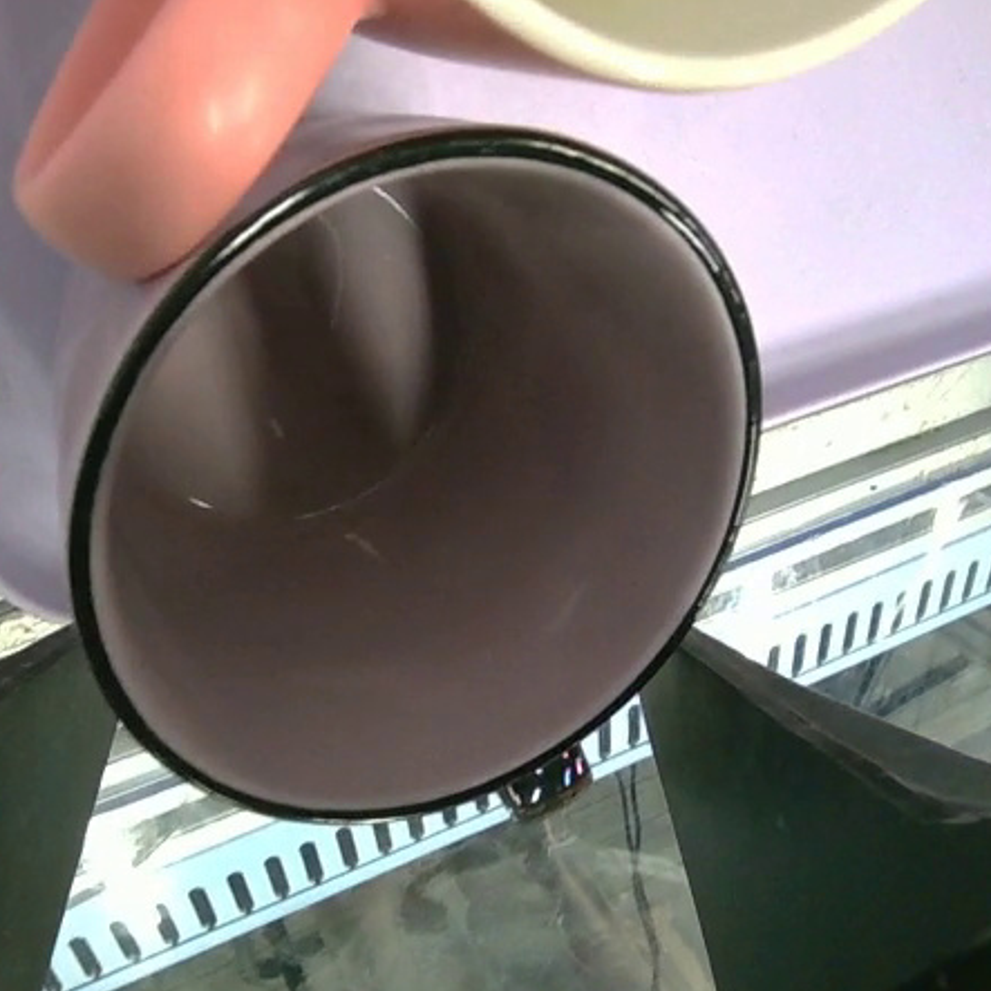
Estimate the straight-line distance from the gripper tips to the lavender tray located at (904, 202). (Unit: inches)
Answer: Distance is 7.1 inches.
